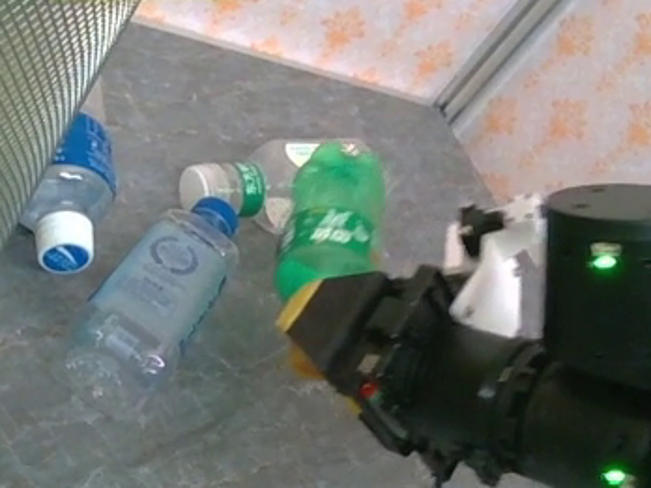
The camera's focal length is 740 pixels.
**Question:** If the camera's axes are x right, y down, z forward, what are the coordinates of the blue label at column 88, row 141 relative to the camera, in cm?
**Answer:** (-12.2, -7.1, 42.2)

